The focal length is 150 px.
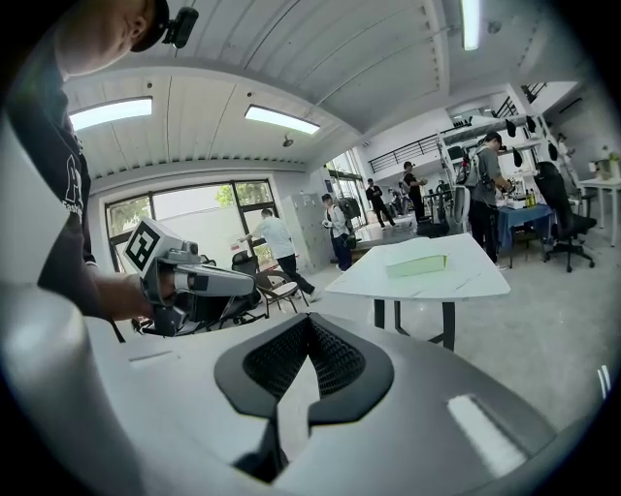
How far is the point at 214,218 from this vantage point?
2752mm

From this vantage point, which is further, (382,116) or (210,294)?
(382,116)

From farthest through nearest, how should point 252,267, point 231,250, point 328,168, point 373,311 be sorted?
point 328,168 > point 231,250 > point 252,267 > point 373,311

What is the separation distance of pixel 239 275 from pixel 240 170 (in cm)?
345.6

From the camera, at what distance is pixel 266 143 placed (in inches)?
100.01

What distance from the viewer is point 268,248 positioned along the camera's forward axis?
350.5cm

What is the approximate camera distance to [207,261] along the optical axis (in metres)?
2.170

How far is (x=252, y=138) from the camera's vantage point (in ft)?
7.253

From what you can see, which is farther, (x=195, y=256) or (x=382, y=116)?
(x=382, y=116)

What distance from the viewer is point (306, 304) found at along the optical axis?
2.093m

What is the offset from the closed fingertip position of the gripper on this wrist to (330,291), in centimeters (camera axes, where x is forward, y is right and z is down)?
(55.8, 9.8, 16.7)

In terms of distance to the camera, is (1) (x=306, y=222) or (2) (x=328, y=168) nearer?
(1) (x=306, y=222)

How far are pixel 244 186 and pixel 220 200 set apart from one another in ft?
2.171

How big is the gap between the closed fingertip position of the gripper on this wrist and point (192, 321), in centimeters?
20.0

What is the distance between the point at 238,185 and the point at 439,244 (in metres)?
3.691

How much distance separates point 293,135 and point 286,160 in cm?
105.8

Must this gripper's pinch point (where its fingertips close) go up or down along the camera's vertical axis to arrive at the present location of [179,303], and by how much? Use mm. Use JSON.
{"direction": "down", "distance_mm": 32}

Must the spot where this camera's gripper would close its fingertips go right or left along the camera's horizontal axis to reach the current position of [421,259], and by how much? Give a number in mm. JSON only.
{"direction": "right", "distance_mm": 454}

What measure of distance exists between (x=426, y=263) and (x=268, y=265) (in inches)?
132.09

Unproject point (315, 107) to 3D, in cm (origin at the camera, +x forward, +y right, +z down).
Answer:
(167.6, 7.1, -199.2)

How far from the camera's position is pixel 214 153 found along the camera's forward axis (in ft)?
7.226

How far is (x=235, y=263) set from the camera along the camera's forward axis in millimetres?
2026

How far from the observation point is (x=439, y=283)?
410 mm

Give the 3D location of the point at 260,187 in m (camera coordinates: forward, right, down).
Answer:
(3.512, -1.285, -1.449)

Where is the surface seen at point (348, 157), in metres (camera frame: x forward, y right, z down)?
(5.749, 1.642, -3.770)

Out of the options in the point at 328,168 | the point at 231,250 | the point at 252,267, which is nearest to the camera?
the point at 252,267

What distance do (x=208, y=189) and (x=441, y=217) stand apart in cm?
455.8
